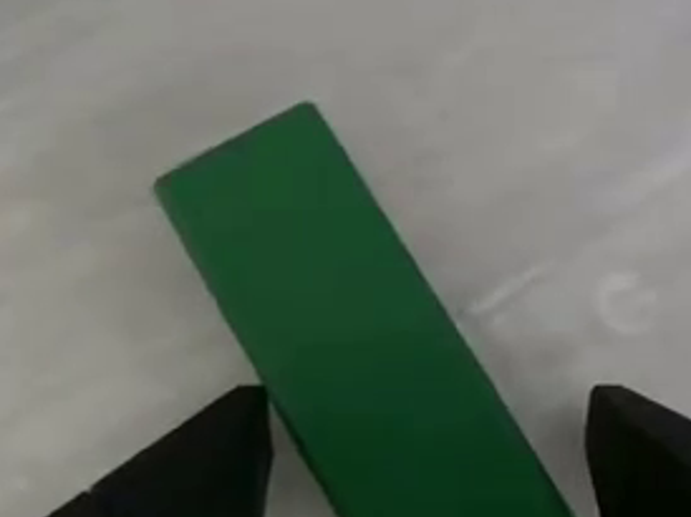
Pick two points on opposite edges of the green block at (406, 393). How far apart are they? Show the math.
Physical size ≈ 2.1 cm
Opposite edges: (304, 453), (472, 355)
Apparent size = √((472 − 304)² + (453 − 355)²) = 194 px
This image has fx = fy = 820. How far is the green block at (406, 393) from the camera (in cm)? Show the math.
Depth = focal length × physical size / apparent size = 820 × 2.1 / 194 = 8.9 cm
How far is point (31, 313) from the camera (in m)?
0.103
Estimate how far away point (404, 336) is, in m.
0.092
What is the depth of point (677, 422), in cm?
9.5
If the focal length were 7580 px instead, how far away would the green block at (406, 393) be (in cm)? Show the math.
Depth = focal length × physical size / apparent size = 7580 × 2.1 / 194 = 82.1 cm
